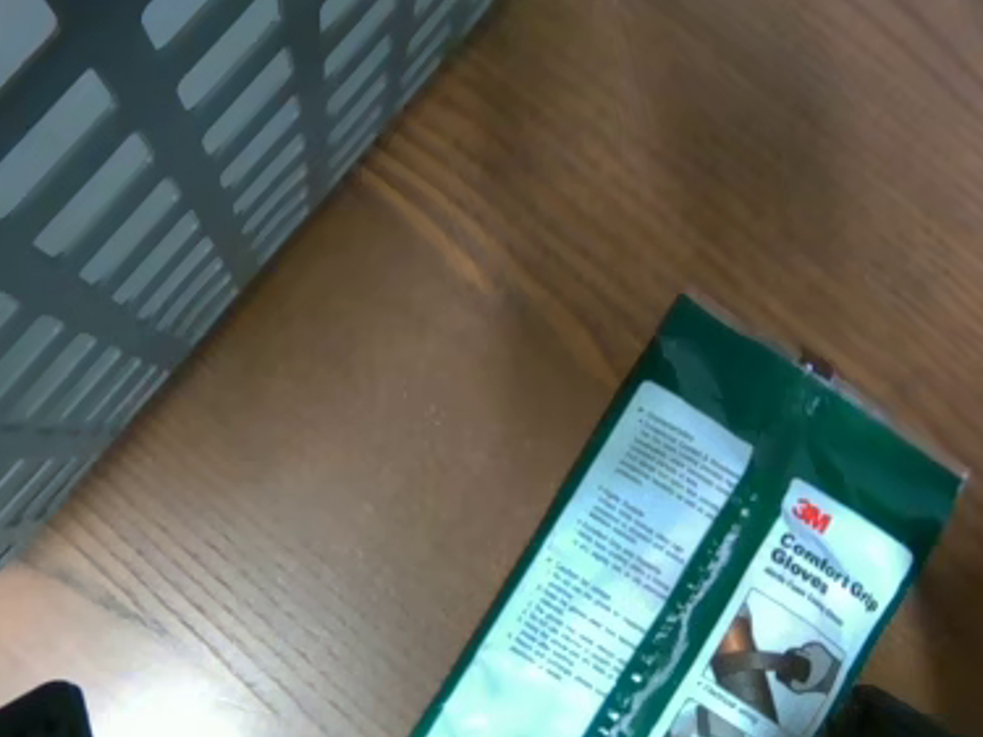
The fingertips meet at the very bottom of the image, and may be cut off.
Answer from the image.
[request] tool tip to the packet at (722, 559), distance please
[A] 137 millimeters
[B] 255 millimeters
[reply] [B]
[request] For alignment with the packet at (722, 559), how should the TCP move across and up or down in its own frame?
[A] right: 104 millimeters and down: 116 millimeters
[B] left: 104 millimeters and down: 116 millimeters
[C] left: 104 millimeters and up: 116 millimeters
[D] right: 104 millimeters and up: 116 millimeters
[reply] [A]
